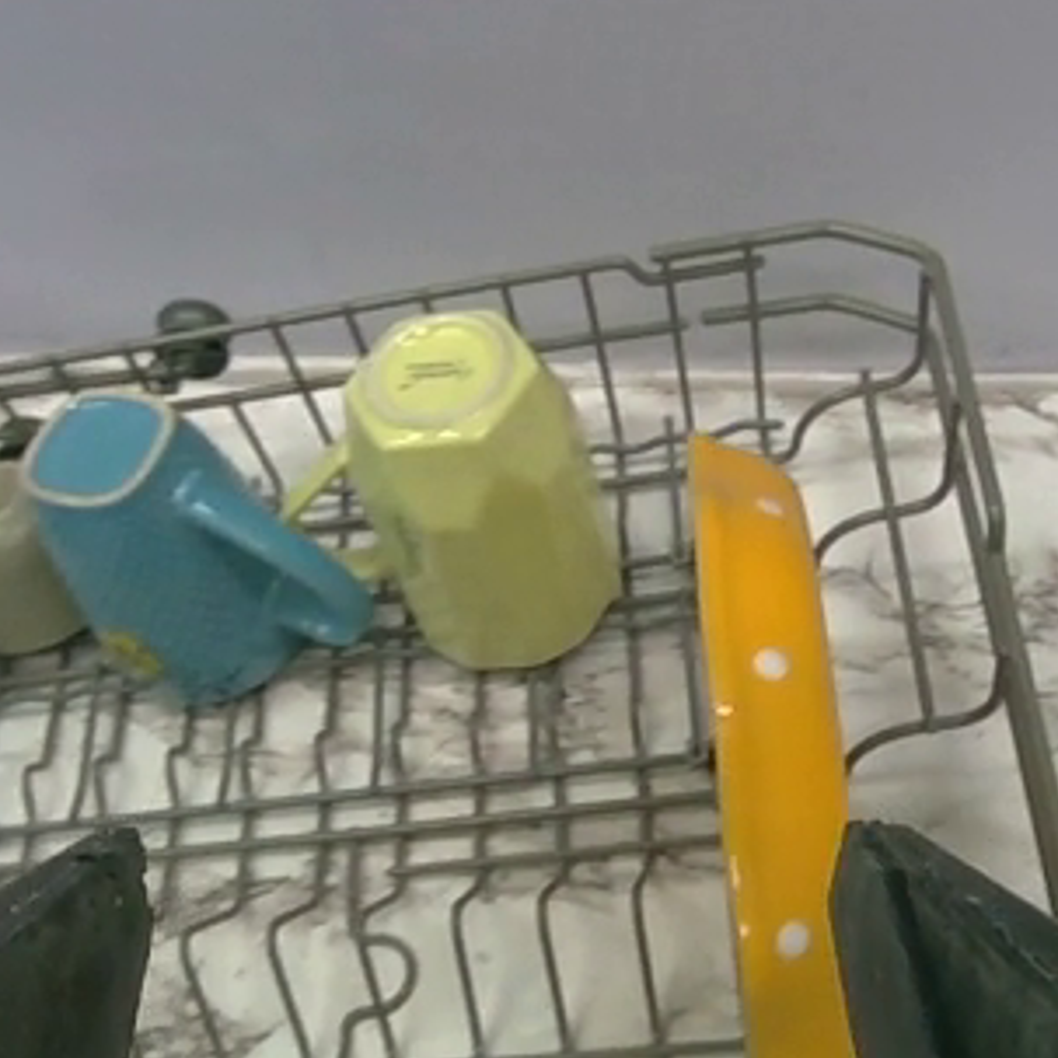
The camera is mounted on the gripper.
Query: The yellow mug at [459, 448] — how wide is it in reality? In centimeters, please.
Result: Close to 8.9 cm.
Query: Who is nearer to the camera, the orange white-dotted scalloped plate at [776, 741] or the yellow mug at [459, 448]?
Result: The nearer one is the orange white-dotted scalloped plate.
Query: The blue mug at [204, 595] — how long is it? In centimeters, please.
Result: My estimate is 11.8 cm.
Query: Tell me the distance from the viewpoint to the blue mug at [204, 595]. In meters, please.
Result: The blue mug at [204, 595] sits about 0.477 m away.
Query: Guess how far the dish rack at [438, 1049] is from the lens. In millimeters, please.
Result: I'd estimate 446 mm.
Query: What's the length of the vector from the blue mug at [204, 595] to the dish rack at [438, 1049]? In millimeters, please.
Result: Straight line: 175 mm.
